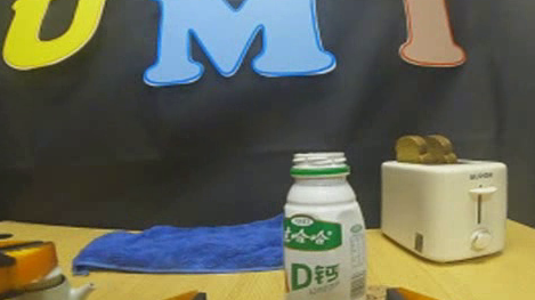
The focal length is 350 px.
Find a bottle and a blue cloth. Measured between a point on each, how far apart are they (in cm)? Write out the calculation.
Bottle: pixel (324, 237), depth ≈ 22.0 cm
Blue cloth: pixel (228, 249), depth ≈ 46.7 cm
Gap across the image ≈ 11.3 cm
Depth gap = 46.7 − 22.0 = 24.7 cm
Distance = √(gap across the image² + depth gap²) = √(11.3² + 24.7²) = 27.2 cm
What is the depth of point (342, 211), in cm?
21.9
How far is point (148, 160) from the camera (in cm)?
62.4
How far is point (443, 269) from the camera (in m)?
0.390
